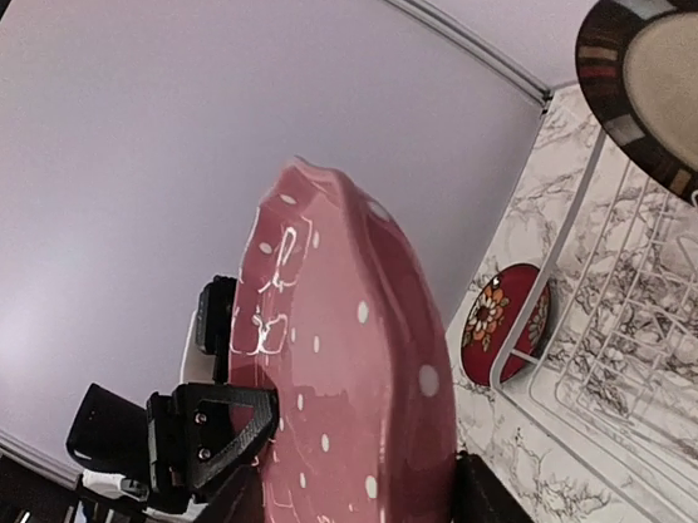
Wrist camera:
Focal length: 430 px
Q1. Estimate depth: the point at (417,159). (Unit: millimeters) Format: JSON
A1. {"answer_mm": 680}

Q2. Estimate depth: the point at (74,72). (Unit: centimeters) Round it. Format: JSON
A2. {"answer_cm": 55}

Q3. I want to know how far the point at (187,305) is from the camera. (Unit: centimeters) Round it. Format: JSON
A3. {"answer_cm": 64}

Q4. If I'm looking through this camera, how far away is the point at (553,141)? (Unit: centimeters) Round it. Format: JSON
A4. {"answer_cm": 58}

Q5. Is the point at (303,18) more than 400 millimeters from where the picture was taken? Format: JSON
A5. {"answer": true}

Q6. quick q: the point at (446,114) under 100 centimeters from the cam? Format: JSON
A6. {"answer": true}

